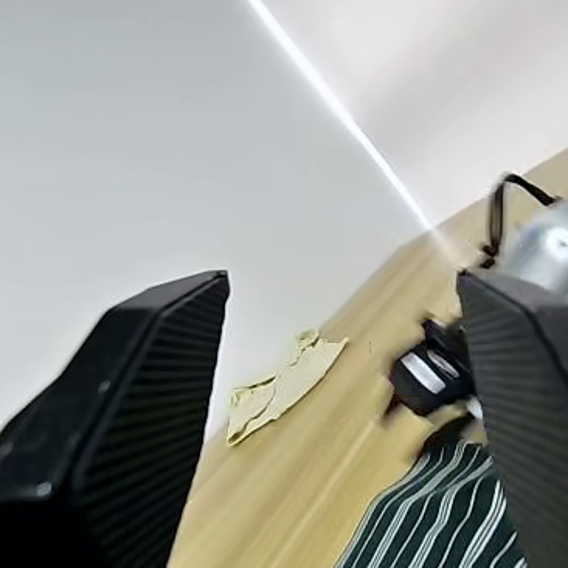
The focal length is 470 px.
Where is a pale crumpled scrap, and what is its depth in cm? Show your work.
Pixel: (283, 382)
Endpoints: (226, 429), (331, 341)
Apparent size = √((331 - 226)² + (429 - 341)²) = 137 px
Real size ≈ 20.7 cm
Depth = focal length · real size / apparent size = 470 · 20.7 / 137 = 71.0 cm
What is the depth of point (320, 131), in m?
0.991
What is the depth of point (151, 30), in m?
0.871
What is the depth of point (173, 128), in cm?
83.1
